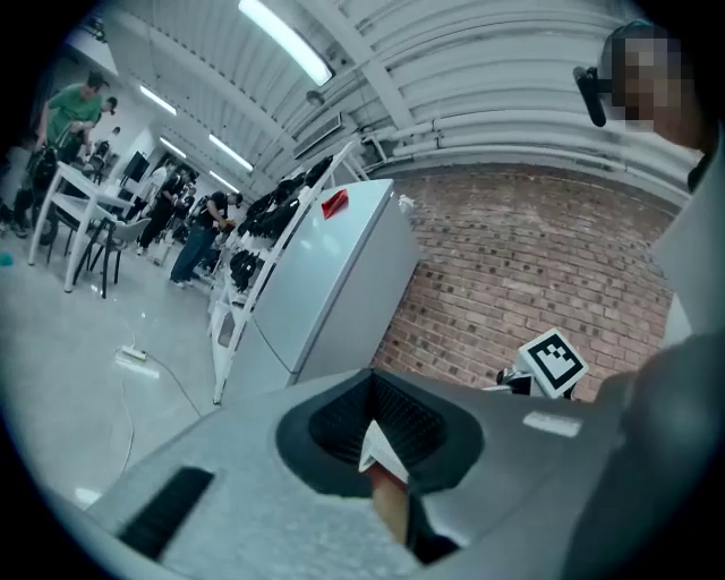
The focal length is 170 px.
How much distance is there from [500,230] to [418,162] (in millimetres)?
1271

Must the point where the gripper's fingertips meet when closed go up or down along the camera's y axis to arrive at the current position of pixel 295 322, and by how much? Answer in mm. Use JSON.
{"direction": "down", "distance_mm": 86}

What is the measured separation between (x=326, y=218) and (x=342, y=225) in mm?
152

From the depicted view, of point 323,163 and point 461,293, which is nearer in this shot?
point 461,293

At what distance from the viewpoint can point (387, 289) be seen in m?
0.881

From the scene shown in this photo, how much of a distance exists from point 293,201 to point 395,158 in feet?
4.015

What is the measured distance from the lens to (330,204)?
770mm

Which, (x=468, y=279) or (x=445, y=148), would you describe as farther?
(x=445, y=148)

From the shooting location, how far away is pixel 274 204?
5.037 ft

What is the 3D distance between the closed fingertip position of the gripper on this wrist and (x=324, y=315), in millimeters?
510

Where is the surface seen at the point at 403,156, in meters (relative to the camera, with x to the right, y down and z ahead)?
(0.384, -1.297, 1.451)

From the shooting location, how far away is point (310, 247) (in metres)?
0.763

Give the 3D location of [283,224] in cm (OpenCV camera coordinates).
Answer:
(-49.9, -37.4, 95.1)

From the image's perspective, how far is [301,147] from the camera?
201.6cm

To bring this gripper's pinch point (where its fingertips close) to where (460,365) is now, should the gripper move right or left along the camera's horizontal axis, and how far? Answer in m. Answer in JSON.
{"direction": "right", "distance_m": 0.477}

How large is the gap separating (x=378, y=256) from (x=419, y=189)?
44.08 inches

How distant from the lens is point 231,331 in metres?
1.181

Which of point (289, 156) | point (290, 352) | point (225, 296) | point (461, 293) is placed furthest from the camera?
point (289, 156)

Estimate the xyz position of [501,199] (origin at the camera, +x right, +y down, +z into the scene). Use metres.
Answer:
(0.956, -0.607, 0.938)

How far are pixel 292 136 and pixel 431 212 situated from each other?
2714 mm

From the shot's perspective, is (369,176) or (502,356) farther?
(369,176)

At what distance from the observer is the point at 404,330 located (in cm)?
100.7

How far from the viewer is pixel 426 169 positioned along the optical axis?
1.495 m

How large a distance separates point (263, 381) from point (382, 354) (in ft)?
2.240

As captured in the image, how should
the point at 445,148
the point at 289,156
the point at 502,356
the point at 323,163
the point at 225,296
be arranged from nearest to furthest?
the point at 502,356
the point at 323,163
the point at 445,148
the point at 225,296
the point at 289,156

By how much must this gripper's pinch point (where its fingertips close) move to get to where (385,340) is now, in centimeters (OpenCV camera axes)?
(12.0, 29.4, 94.1)

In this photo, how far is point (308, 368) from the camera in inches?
23.77
